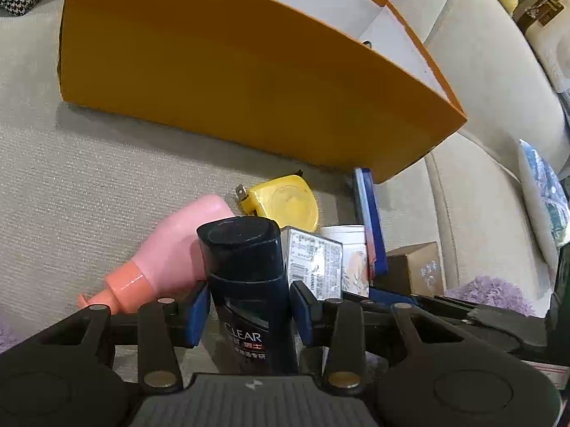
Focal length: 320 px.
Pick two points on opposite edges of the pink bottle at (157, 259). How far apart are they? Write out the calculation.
Physical size: about 3.1 cm
Endpoints: (142, 243), (183, 288)
Size in the image = sqrt((183 - 142)^2 + (288 - 243)^2) = 61 px
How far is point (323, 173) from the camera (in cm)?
26.9
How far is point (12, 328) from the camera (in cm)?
12.9
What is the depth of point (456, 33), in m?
0.388
